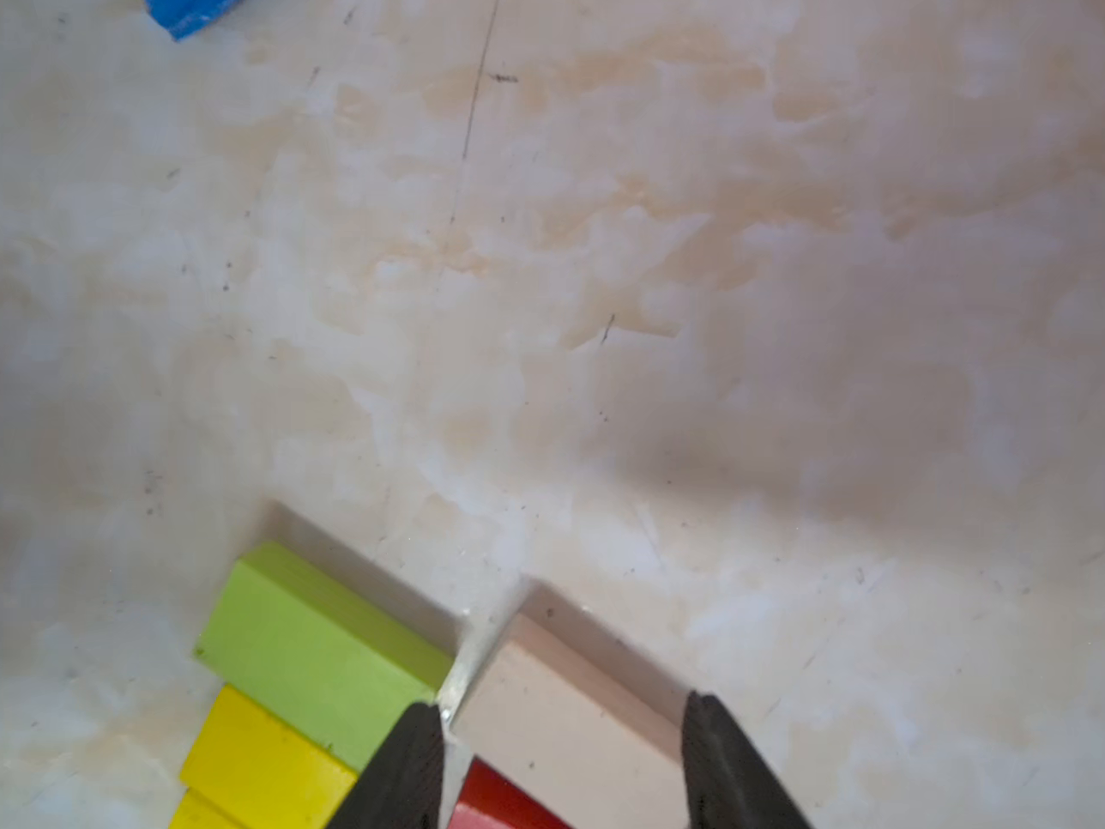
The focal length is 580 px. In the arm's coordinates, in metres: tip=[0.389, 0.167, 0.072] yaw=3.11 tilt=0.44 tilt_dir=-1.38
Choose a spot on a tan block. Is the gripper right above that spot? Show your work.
Tan block: at (548, 720)
Going straight down, the gripper lands at: (586, 599)
Offset right in the picture: about -0.009 m
Offset up in the picture: about -0.024 m
Picture right, in the arm's axes = (cos(yaw), sin(yaw)) = (cos(3.11), sin(3.11)) = (-1.000, 0.032)
Picture up, in the arm's axes = (-sin(yaw), cos(yaw)) = (-0.032, -1.000)
Move = offset right * picture right + offset up * picture up = -0.009 * (-1.000, 0.032) + (-0.024) * (-0.032, -1.000) = (0.010, 0.024) m
Goal = tip + move = (0.389, 0.167) + (0.010, 0.024) = (0.399, 0.191) m
Length of the move = sqrt(0.010^2 + 0.024^2) = 0.026 m
Lined up (within 0.02 m)? 0.026 >= 0.02, so no
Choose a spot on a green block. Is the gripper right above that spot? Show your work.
Green block: at (297, 642)
Going straight down, the gripper lands at: (586, 599)
Offset right in the picture: about -0.073 m
Offset up in the picture: about -0.008 m
Picture right, in the arm's axes = (cos(yaw), sin(yaw)) = (cos(3.11), sin(3.11)) = (-1.000, 0.032)
Picture up, in the arm's axes = (-sin(yaw), cos(yaw)) = (-0.032, -1.000)
Move = offset right * picture right + offset up * picture up = -0.073 * (-1.000, 0.032) + (-0.008) * (-0.032, -1.000) = (0.073, 0.006) m
Goal = tip + move = (0.389, 0.167) + (0.073, 0.006) = (0.462, 0.173) m
Length of the move = sqrt(0.073^2 + 0.006^2) = 0.073 m
Lined up (within 0.02 m)? 0.073 >= 0.02, so no
